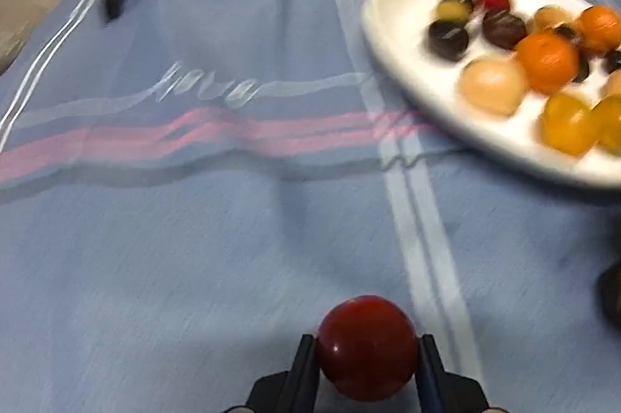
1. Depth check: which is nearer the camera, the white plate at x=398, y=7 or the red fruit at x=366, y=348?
The red fruit
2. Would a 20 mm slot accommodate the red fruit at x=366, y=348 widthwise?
No
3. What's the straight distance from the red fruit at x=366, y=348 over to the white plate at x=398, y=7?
0.251 m
